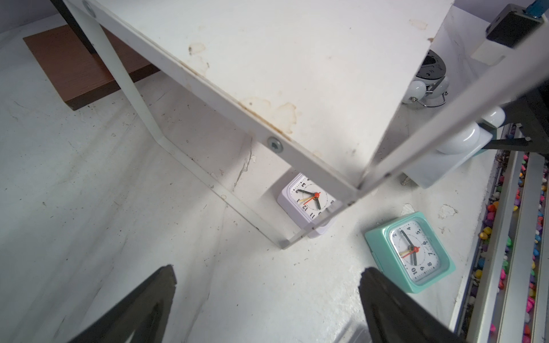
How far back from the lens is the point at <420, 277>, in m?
It's roughly 0.19 metres from the lens.
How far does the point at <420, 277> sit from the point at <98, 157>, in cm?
Best guess: 38 centimetres.
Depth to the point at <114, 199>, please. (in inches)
It's roughly 9 inches from the lens.
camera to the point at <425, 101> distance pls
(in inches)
It's roughly 13 inches from the lens.
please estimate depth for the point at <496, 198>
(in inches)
Maybe 11 inches.
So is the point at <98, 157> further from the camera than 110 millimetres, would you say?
Yes.
